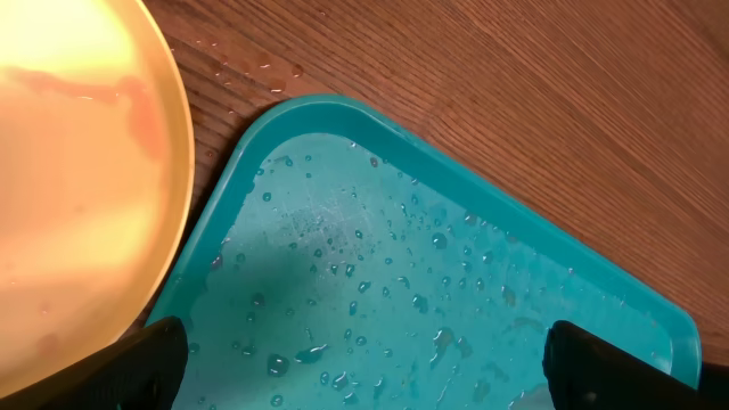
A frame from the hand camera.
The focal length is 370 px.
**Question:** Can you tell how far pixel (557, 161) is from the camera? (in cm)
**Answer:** 26.4 cm

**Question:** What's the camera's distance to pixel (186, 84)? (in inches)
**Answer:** 6.4 in

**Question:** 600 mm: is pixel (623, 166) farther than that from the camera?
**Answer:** No

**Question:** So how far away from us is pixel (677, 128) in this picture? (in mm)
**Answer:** 332 mm

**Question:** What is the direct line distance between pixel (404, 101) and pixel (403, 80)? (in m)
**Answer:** 0.012 m

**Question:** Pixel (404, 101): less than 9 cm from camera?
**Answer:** No

